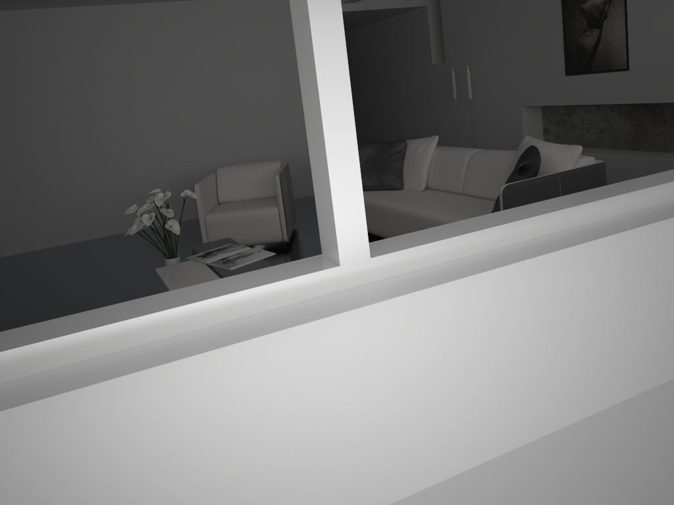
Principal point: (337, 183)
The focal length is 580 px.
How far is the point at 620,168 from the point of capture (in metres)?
5.46

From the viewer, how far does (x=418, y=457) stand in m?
1.90

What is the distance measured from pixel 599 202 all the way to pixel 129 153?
5.75m

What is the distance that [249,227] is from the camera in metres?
5.03

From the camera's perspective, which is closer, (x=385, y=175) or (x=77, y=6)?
(x=385, y=175)

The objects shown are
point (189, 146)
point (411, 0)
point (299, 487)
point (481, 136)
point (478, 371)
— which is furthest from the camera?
point (411, 0)

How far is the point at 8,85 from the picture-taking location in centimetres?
596

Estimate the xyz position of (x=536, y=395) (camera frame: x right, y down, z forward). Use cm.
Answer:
(71, 76, 208)

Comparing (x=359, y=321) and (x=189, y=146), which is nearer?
(x=359, y=321)

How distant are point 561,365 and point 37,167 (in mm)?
5742

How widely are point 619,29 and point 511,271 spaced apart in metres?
4.13

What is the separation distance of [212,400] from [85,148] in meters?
5.39

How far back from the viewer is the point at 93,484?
149cm

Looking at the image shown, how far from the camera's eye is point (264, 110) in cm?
708

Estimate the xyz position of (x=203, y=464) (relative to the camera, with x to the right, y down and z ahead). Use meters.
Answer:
(-0.37, 0.78, 1.60)

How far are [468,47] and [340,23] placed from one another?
6.27m

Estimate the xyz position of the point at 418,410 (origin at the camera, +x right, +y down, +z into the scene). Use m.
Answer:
(0.27, 0.74, 1.88)

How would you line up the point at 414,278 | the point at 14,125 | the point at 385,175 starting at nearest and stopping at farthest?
the point at 414,278 < the point at 385,175 < the point at 14,125

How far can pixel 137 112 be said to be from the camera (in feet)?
21.3

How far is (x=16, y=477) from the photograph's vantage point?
1.41 m

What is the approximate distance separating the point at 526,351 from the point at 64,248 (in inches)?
213

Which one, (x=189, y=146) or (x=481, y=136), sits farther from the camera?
(x=481, y=136)

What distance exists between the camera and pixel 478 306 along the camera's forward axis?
1.93m
